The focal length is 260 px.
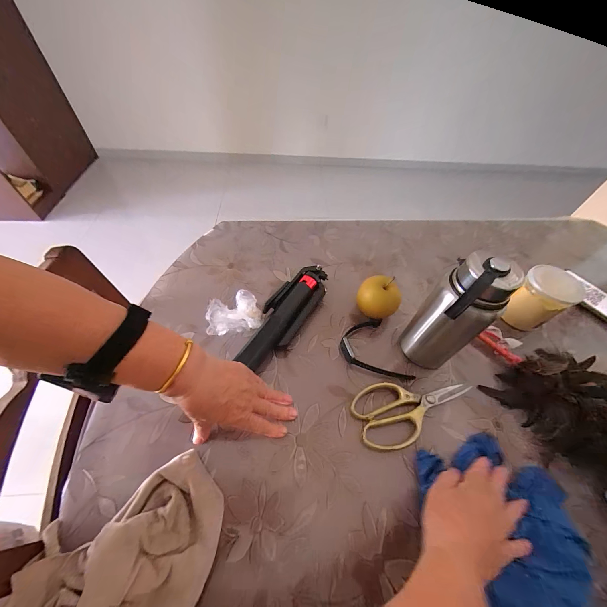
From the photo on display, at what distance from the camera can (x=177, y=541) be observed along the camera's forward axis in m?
0.296

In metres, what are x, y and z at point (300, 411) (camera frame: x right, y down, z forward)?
(-0.004, 0.170, 0.412)

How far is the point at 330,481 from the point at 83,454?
344 millimetres

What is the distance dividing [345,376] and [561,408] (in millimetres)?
335

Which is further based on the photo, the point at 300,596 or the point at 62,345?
the point at 300,596

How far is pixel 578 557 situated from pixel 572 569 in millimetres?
15

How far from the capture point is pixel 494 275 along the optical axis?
0.306 metres

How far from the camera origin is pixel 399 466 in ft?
1.203

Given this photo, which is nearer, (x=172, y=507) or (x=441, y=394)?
(x=172, y=507)

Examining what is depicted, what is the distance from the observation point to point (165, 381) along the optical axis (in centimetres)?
27.4

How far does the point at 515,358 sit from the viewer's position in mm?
460

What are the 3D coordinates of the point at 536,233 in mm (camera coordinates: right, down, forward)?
(632, -191, 709)

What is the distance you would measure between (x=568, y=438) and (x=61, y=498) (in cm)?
71.0

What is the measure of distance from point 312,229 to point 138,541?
24.52 inches

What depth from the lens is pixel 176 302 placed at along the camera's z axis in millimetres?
530

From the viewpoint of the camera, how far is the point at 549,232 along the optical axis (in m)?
0.716

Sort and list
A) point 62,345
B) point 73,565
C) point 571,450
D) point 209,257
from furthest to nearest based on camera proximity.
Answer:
point 209,257 → point 571,450 → point 73,565 → point 62,345

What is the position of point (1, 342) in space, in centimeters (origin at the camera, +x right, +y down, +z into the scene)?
(-23.9, 3.1, 20.7)

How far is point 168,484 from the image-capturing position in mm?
323

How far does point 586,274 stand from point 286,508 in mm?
858

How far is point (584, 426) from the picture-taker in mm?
391

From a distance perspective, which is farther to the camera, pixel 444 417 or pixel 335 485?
pixel 444 417

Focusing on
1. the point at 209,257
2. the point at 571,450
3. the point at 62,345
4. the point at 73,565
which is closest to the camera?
the point at 62,345
